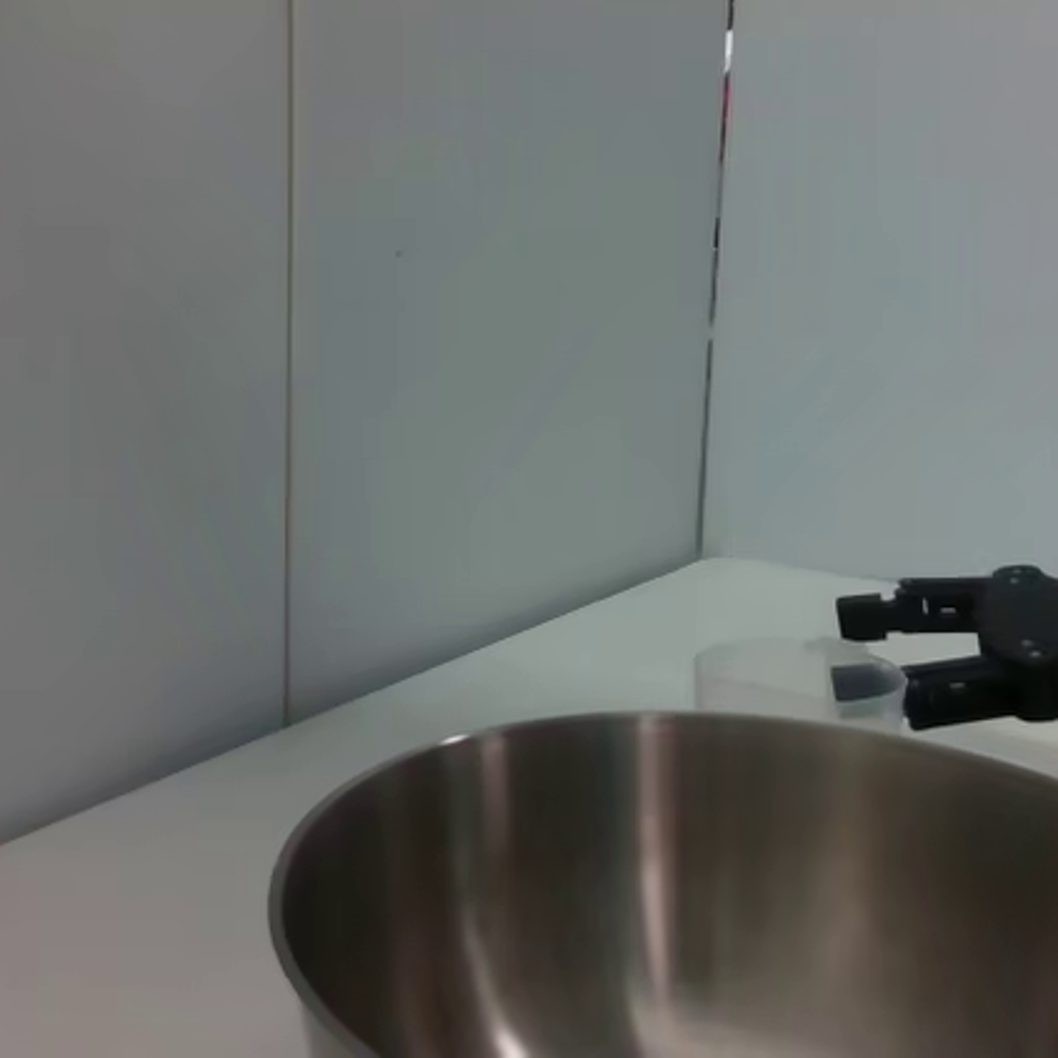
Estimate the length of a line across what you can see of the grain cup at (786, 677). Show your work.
Real span ≈ 7.2 cm
Edge pixels: (693, 667), (904, 690)
Span in pixels = √((904 - 693)² + (690 - 667)²) = 212 px
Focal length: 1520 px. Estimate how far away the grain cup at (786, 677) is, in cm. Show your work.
Depth = focal length × real span / span in pixels = 1520 × 7.2 / 212 = 51.6 cm
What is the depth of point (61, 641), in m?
0.588
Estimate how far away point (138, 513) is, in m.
0.610
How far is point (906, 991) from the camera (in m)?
0.414
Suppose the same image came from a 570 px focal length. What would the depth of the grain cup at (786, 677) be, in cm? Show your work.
Depth = focal length × real span / span in pixels = 570 × 7.2 / 212 = 19.4 cm
